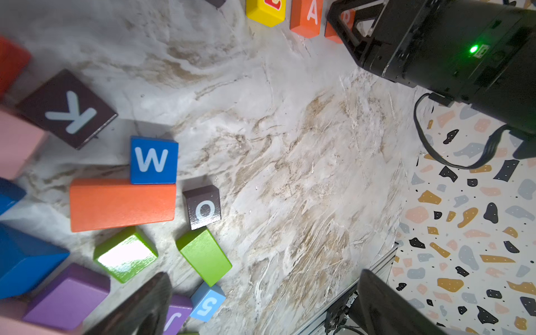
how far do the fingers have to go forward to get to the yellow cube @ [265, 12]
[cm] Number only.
12.8
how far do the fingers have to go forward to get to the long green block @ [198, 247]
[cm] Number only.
6.3
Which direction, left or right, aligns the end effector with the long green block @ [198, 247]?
left
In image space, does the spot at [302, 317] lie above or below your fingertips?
below
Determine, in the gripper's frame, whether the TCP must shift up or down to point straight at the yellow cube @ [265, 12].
up
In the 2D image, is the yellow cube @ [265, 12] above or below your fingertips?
above
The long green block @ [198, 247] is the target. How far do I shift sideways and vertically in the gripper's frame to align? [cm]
6.1 left / 4.6 down
